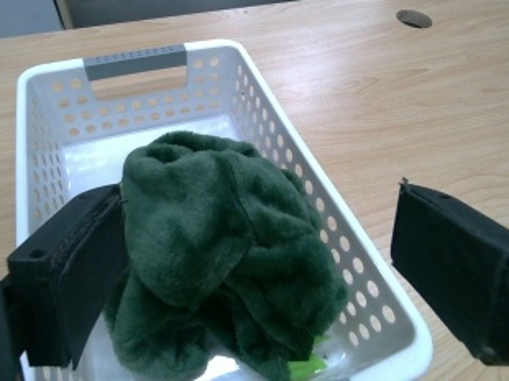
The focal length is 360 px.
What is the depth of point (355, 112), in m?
0.363
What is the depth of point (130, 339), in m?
0.172
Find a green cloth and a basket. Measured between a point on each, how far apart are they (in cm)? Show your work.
Green cloth: at (268, 291), depth ≈ 18.5 cm
Basket: at (82, 127), depth ≈ 30.4 cm
Difference across the image ≈ 17.7 cm
Depth difference = 30.4 - 18.5 = 11.9 cm
Total distance = sqrt(difference across the image^2 + depth difference^2) = sqrt(17.7^2 + 11.9^2) = 21.3 cm
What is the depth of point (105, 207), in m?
0.086
